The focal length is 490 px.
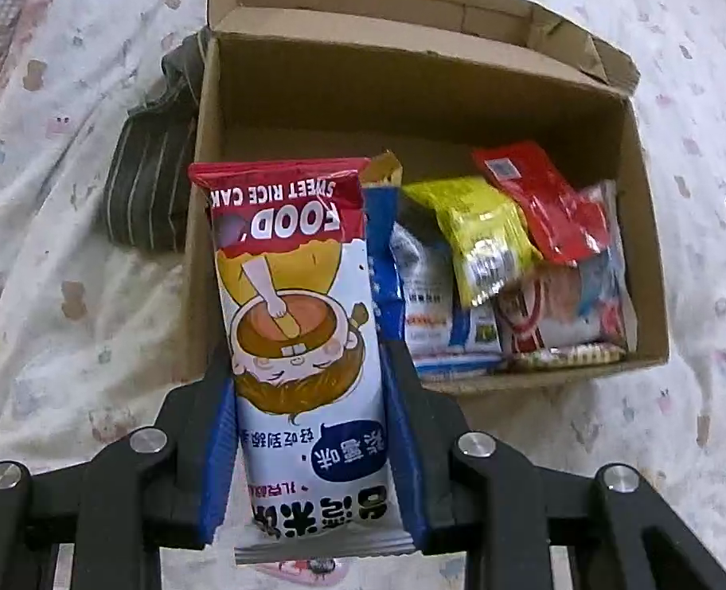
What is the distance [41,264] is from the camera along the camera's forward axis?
0.953 ft

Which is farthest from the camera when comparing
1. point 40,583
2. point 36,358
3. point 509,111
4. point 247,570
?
point 509,111

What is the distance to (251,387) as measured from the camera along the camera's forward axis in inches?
3.96

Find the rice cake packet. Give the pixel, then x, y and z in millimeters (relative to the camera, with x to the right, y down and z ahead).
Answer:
[302,344], at (-12, 10, 103)

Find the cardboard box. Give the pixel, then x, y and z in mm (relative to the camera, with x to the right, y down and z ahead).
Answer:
(645, 225), at (189, -39, 285)

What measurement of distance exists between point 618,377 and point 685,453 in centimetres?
9.3

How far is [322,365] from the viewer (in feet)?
0.338

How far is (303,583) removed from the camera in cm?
24.7

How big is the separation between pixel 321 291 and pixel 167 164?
0.249m

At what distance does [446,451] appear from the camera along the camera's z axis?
8.5 centimetres

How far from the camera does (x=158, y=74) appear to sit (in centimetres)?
38.0

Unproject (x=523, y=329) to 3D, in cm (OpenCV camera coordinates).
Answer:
(10.5, 2.4, 31.1)

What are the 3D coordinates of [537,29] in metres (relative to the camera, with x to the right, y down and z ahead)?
(0.175, -0.246, 0.399)

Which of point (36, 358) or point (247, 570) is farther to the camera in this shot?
point (36, 358)

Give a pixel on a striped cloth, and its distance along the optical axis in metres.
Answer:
(147, 177), 0.298 metres

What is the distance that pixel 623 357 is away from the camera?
292mm

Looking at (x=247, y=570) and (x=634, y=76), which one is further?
(x=634, y=76)

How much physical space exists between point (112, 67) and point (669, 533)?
464 mm

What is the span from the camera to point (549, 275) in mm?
305

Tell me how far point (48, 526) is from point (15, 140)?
0.352m
